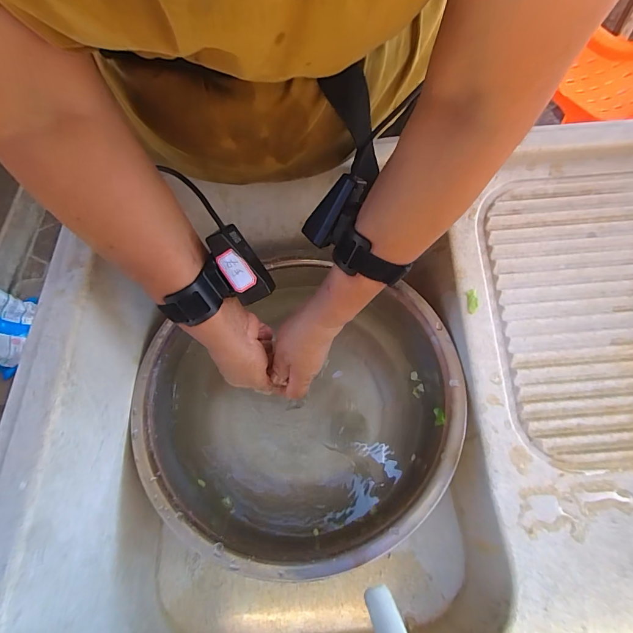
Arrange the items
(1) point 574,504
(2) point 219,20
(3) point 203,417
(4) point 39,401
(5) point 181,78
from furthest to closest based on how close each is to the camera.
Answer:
1. (3) point 203,417
2. (1) point 574,504
3. (4) point 39,401
4. (5) point 181,78
5. (2) point 219,20

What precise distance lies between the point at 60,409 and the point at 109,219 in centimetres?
15.5

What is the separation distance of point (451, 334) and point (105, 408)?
356 millimetres

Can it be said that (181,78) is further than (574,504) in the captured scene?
No

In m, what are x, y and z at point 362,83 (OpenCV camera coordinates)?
(0.032, -0.166, 0.260)

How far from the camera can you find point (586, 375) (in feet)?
1.186

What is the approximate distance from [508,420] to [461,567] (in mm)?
174

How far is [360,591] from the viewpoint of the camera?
39.0cm

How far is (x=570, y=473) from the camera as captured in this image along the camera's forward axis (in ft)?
1.130

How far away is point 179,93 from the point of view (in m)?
0.257

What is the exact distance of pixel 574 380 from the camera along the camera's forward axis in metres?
0.363

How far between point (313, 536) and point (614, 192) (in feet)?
1.584

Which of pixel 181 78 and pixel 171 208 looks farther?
pixel 171 208

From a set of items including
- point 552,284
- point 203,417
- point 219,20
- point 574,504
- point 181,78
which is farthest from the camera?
point 203,417

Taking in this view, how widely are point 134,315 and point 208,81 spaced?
0.263 metres

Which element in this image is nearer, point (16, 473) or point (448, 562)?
point (16, 473)

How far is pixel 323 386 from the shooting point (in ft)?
1.524

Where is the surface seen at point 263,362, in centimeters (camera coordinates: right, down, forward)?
(-5.6, 4.8, 38.7)

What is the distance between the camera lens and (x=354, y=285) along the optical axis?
12.32 inches

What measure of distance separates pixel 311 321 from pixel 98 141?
0.214m

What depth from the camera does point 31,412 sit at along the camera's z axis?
0.281 meters

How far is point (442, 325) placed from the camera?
1.329ft

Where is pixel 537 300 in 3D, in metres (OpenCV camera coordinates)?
(0.227, -0.017, 0.376)
